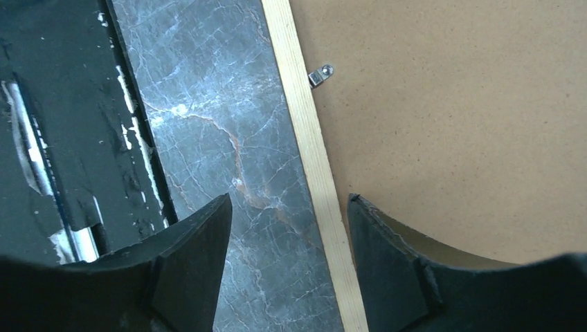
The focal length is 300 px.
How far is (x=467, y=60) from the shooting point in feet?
0.59

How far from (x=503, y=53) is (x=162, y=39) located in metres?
0.21

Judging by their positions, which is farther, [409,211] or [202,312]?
[409,211]

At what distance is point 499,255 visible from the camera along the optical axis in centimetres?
18.9

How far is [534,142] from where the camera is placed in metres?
0.19

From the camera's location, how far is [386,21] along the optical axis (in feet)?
0.58

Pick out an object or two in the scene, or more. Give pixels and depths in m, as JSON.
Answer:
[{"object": "small metal clips", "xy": [320, 75], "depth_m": 0.175}]

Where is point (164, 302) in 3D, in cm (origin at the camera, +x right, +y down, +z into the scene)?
(-3.0, 3.2, 7.0)

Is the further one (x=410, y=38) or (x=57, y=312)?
(x=410, y=38)

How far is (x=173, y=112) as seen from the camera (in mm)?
186

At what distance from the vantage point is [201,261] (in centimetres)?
9.6

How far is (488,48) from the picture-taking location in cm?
18.1

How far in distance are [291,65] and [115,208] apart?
0.14 metres

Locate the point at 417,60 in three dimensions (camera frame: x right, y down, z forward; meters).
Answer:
(0.075, -0.064, 0.179)

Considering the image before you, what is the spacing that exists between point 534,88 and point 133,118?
0.819ft

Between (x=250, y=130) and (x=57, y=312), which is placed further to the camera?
(x=250, y=130)

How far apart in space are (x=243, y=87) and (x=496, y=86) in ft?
0.51

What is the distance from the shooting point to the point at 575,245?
0.19m
